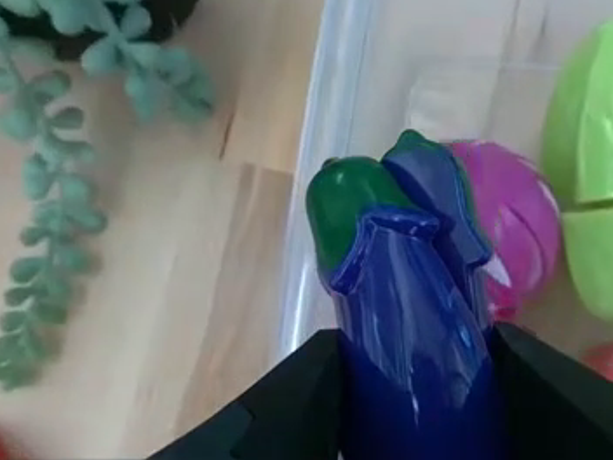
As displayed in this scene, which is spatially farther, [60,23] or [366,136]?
[366,136]

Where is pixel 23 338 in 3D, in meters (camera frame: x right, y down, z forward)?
(-0.090, 0.035, 0.188)

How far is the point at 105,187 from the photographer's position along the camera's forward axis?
0.200m

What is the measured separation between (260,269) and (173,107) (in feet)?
0.185

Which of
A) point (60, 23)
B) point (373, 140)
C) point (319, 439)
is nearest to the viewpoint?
point (319, 439)

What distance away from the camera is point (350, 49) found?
0.459 feet

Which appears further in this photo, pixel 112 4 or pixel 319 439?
pixel 112 4

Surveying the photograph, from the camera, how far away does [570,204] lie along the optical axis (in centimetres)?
13.2

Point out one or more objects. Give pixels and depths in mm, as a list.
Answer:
- blue eggplant (417, 372): 88 mm

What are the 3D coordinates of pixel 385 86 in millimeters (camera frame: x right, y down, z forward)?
(27, -48, 189)

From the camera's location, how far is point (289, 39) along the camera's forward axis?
0.652 feet

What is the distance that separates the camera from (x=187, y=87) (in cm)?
17.5

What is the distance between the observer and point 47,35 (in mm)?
156

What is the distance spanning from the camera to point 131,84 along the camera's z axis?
6.06 inches

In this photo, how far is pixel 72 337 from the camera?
0.192 meters

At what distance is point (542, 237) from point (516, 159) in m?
0.020

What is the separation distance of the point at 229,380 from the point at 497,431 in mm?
108

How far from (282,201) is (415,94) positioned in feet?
0.184
